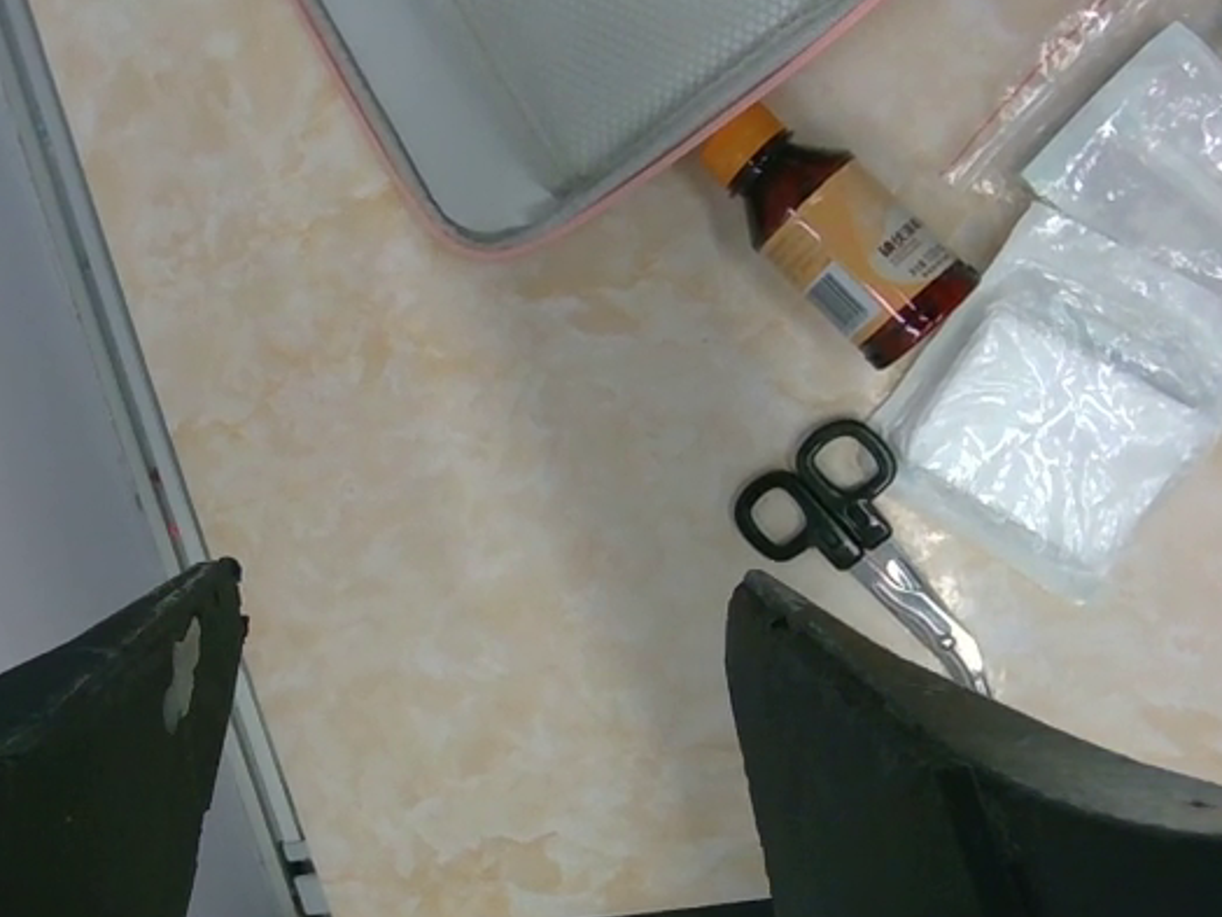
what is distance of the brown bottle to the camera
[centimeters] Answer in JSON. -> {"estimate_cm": 32.8}
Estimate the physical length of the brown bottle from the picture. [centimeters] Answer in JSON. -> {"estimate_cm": 9.7}
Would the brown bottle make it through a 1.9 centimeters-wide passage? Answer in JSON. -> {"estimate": false}
